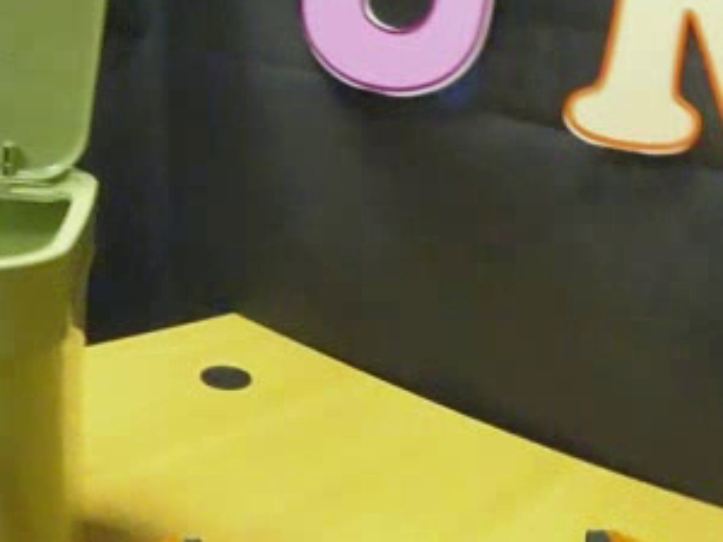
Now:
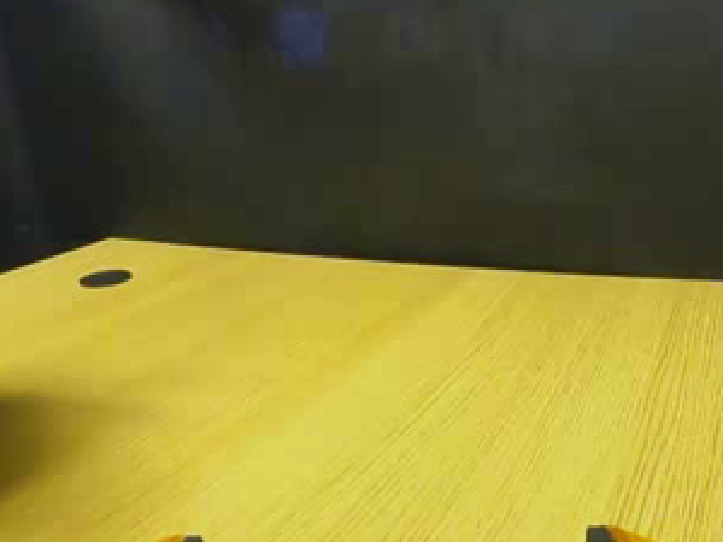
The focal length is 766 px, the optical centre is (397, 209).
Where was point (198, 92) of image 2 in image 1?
[356, 219]
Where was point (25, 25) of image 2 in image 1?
[193, 91]
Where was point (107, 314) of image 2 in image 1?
[221, 426]
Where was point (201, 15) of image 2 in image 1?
[379, 141]
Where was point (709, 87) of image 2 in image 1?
out of view
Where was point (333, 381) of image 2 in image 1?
out of view
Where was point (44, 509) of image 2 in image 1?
out of view
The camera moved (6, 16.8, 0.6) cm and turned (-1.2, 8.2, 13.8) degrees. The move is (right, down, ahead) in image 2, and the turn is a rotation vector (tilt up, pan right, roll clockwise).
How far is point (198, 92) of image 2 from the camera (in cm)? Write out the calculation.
Same point in image 1: (356, 219)
Lens distortion: too large to triangulate
Depth by eye ≈ 82.3 cm
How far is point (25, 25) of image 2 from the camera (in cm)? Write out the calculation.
Same point in image 1: (193, 91)
Lens distortion: too large to triangulate
Depth by eye ≈ 90.2 cm
